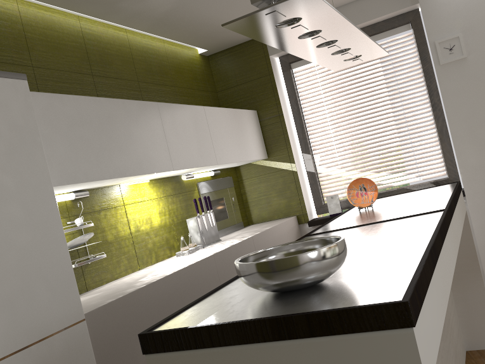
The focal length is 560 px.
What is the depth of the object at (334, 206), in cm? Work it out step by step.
Edges: (331, 195), (335, 214)
Real size ≈ 16.5 cm
Size in the image = √((335 − 331)² + (214 − 195)²) = 19 px
Distance = focal length × real size ÷ size in the image = 560 × 16.5 ÷ 19 = 486.3 cm
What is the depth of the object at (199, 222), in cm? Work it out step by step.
Edges: (194, 198), (204, 246)
Real size ≈ 34.6 cm
Size in the image = √((204 − 194)² + (246 − 198)²) = 49 px
Distance = focal length × real size ÷ size in the image = 560 × 34.6 ÷ 49 = 395.4 cm
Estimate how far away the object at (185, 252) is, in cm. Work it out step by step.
Edges: (175, 255), (198, 249)
Real size ≈ 15.9 cm
Size in the image = √((198 − 175)² + (255 − 249)²) = 24 px
Distance = focal length × real size ÷ size in the image = 560 × 15.9 ÷ 24 = 371.0 cm
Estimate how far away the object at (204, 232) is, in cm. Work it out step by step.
Edges: (197, 214), (211, 244)
Real size ≈ 24.4 cm
Size in the image = √((211 − 197)² + (244 − 214)²) = 33 px
Distance = focal length × real size ÷ size in the image = 560 × 24.4 ÷ 33 = 414.1 cm
